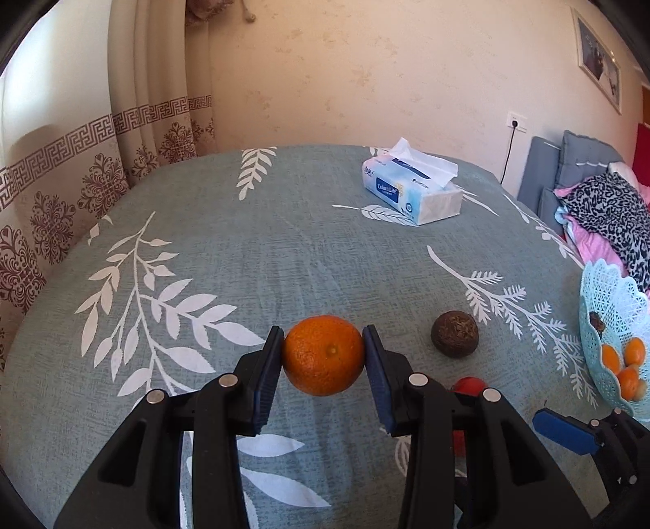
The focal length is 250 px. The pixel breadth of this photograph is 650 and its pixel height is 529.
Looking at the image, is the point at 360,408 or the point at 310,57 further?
the point at 310,57

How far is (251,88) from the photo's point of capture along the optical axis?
81.0 cm

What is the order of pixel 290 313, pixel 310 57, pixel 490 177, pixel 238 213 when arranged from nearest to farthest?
pixel 290 313 → pixel 238 213 → pixel 490 177 → pixel 310 57

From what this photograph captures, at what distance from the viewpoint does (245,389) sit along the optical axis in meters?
0.076

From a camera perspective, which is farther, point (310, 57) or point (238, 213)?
point (310, 57)

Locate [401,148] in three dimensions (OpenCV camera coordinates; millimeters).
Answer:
(119, -180, 349)

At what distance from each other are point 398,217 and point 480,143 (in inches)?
45.87

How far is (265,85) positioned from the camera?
0.812 meters

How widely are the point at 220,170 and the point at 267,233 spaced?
21.6 cm

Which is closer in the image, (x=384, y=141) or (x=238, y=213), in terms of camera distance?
(x=238, y=213)

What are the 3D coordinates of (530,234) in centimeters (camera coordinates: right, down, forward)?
(33.4, -5.0, 30.6)

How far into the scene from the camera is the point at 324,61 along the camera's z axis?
77.3cm

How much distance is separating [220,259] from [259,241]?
0.155 feet

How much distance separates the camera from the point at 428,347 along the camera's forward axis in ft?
0.574

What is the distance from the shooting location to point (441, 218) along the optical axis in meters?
0.309

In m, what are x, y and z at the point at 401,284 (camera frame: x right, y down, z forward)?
(0.071, 0.018, 0.225)

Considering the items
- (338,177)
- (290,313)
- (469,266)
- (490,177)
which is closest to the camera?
(290,313)

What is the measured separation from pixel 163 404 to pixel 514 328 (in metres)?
0.261

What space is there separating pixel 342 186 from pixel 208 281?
0.246 meters

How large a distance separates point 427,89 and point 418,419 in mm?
1230

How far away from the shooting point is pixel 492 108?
0.901 metres

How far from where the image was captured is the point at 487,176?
44.9 cm

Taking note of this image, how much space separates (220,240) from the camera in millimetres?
263
